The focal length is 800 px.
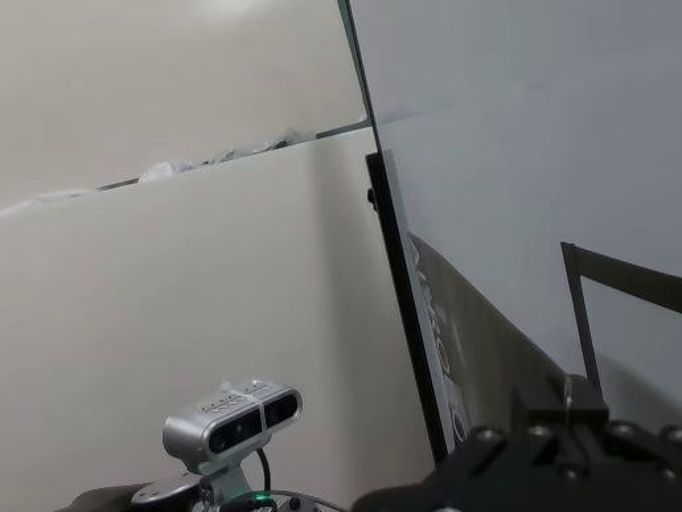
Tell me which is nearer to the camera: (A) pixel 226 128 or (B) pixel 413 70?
(B) pixel 413 70

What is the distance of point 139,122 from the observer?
1.219m

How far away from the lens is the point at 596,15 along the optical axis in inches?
13.38

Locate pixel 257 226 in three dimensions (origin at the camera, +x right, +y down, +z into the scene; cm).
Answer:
(-11.7, -4.1, 111.7)

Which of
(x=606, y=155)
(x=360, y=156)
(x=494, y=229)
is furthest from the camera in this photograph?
(x=360, y=156)

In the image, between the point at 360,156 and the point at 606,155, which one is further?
the point at 360,156

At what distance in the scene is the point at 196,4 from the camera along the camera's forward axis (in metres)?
1.206

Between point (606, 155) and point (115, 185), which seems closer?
point (606, 155)

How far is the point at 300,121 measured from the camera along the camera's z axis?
1.223 metres

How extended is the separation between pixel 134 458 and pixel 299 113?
0.563m

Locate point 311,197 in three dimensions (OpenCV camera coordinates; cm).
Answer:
(-4.1, -8.1, 111.2)

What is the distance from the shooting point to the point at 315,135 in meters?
1.193

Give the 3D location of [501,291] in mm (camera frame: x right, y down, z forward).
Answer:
(116, 26, 578)

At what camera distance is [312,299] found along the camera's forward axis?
1.126 m

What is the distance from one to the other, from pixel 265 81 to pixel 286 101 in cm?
4.3

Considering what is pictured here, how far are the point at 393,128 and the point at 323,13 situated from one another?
0.464m

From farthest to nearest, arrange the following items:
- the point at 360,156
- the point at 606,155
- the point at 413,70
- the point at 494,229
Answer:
the point at 360,156 → the point at 413,70 → the point at 494,229 → the point at 606,155

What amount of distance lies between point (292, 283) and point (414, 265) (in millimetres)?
256

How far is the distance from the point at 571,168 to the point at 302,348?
770mm

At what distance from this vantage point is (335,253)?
1119mm

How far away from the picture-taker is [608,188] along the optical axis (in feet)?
1.209

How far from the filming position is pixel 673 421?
1.194 feet

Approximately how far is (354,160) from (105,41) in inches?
16.85
